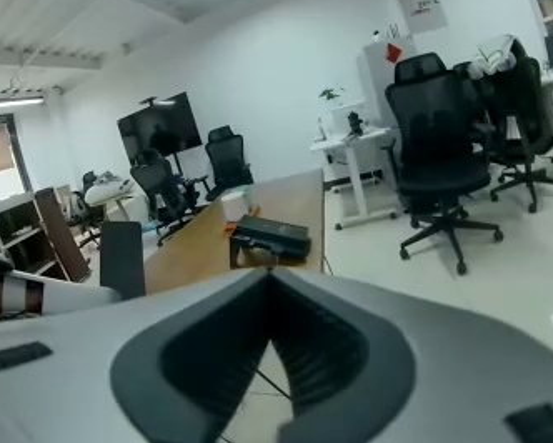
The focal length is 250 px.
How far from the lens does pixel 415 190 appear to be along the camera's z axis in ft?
3.89

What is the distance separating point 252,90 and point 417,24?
190.2 centimetres

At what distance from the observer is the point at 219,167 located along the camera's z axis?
2.81m

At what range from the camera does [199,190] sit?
303.9 cm

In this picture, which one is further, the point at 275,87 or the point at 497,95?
the point at 275,87

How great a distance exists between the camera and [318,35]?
2.13 meters

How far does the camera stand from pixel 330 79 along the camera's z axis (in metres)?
2.31

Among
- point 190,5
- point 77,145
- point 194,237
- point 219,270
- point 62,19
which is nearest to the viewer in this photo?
point 219,270

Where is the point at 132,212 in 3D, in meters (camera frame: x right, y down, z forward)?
(-1.937, -0.044, 3.165)

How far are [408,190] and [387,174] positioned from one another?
1292 mm

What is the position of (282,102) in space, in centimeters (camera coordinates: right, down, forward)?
(7.2, -127.9, 251.2)

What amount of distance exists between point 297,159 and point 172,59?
2.05 metres

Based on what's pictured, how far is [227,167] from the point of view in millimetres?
2802

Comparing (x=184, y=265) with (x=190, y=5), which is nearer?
(x=184, y=265)

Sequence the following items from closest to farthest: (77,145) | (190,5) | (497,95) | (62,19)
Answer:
(497,95), (62,19), (190,5), (77,145)

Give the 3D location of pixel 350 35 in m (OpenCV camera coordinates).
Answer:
(0.804, -1.856, 2.062)

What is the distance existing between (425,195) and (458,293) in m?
0.51

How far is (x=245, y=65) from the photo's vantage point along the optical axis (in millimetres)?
2419

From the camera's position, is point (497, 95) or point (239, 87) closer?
point (497, 95)

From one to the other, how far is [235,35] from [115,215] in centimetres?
284.3

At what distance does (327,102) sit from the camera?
2421 mm

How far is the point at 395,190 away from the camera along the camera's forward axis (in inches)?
90.24

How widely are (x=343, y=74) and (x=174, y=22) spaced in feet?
7.11
